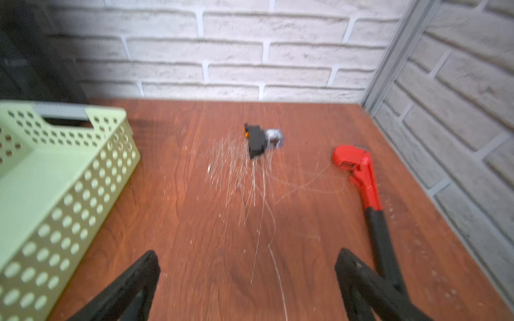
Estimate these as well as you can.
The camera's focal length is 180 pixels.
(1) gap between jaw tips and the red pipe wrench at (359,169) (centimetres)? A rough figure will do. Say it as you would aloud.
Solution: Twenty-seven centimetres.
